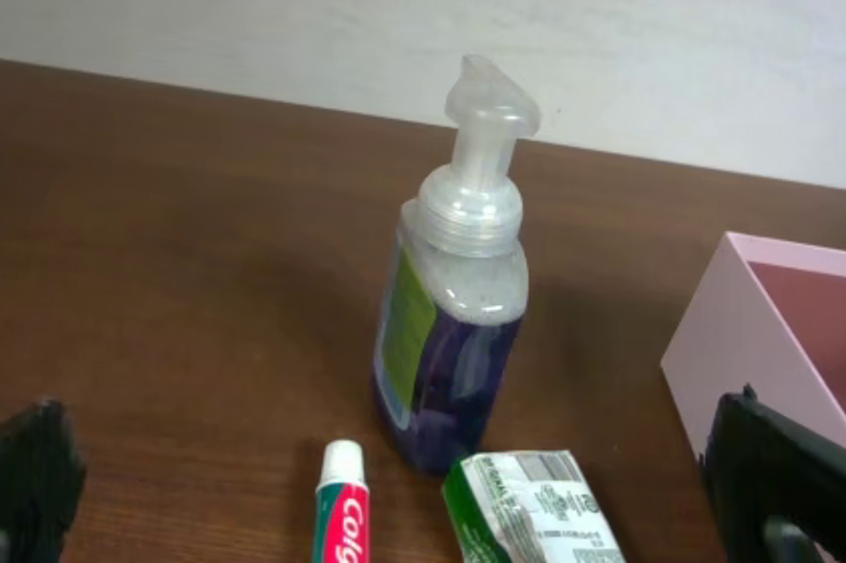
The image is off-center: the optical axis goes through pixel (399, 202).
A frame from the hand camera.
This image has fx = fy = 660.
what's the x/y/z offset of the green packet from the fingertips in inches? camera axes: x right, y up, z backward (1.9, -3.2, -5.6)
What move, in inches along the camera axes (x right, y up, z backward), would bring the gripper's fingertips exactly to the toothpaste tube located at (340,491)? (-0.8, -3.0, -6.1)
